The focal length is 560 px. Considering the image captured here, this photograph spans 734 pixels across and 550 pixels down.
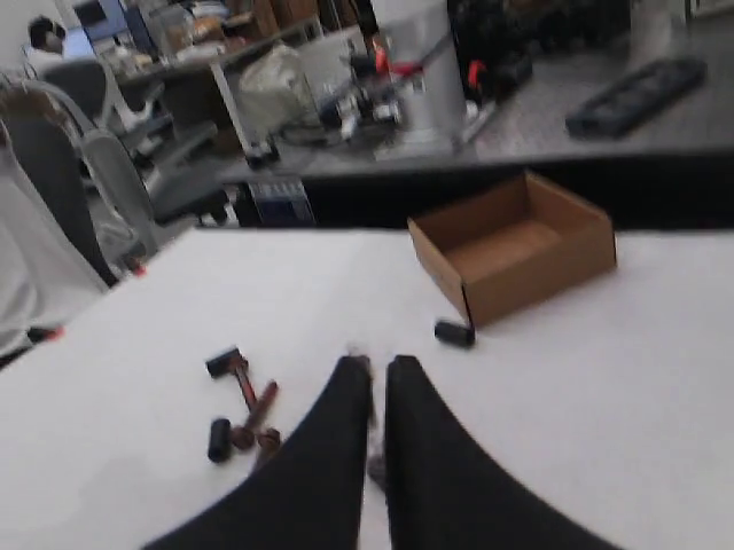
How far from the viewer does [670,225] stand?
602 mm

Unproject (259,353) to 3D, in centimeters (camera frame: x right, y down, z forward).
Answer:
(-11.6, 10.6, 56.7)

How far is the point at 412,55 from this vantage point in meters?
0.719

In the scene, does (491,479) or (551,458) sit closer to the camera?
(491,479)

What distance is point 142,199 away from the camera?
150.9cm

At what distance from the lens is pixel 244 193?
937mm

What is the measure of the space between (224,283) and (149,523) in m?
0.346

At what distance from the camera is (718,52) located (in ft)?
2.470

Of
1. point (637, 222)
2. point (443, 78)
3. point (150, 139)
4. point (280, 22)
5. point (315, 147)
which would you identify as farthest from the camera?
point (280, 22)

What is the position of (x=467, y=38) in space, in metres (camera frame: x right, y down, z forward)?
(0.157, -0.353, 0.939)

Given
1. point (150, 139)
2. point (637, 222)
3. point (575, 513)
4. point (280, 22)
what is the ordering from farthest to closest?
point (280, 22), point (150, 139), point (637, 222), point (575, 513)

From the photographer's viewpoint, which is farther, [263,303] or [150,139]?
[150,139]

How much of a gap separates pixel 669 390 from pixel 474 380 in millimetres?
137

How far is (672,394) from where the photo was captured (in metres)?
0.381

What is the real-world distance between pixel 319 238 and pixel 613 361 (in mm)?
432

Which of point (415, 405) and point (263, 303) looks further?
point (263, 303)

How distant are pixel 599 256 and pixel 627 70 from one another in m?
0.405

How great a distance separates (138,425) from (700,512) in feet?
1.499

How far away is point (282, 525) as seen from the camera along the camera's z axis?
62 millimetres

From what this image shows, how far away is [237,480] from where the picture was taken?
1.419 ft

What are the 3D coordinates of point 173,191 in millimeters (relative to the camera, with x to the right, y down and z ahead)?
(-806, -230, 2257)

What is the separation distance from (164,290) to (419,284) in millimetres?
380

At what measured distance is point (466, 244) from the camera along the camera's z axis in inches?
24.87
